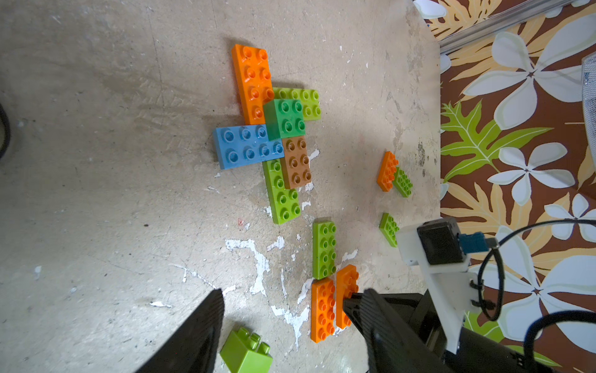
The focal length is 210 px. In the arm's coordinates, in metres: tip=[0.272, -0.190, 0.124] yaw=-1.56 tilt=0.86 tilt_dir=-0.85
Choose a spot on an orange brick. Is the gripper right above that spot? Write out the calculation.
Orange brick: at (251, 58)
Spot straight below the gripper: (208, 251)
Gap right in the image ≈ 0.027 m
Gap up in the image ≈ 0.159 m
Image right, in the arm's axes = (cos(yaw), sin(yaw)) = (cos(-1.56), sin(-1.56)) = (0.011, -1.000)
Image up, in the arm's axes = (-sin(yaw), cos(yaw)) = (1.000, 0.011)
Move = gap right × image right + gap up × image up = 0.027 × (0.011, -1.000) + 0.159 × (1.000, 0.011) = (0.159, -0.025) m
New position = tip + move = (0.272, -0.190) + (0.159, -0.025) = (0.431, -0.215) m
Length of the move = √(0.159² + (-0.025)²) = 0.161 m
Lined up (within 0.02 m)? 0.161 ≥ 0.02, so no
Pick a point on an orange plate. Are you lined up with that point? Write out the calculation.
Orange plate: at (348, 275)
Spot straight below the gripper: (208, 251)
Gap right in the image ≈ 0.158 m
Gap up in the image ≈ -0.048 m
Image right, in the arm's axes = (cos(yaw), sin(yaw)) = (cos(-1.56), sin(-1.56)) = (0.011, -1.000)
Image up, in the arm's axes = (-sin(yaw), cos(yaw)) = (1.000, 0.011)
Move = gap right × image right + gap up × image up = 0.158 × (0.011, -1.000) + (-0.048) × (1.000, 0.011) = (-0.046, -0.159) m
New position = tip + move = (0.272, -0.190) + (-0.046, -0.159) = (0.226, -0.349) m
Length of the move = √((-0.046)² + (-0.159)²) = 0.166 m
Lined up (within 0.02 m)? 0.166 ≥ 0.02, so no
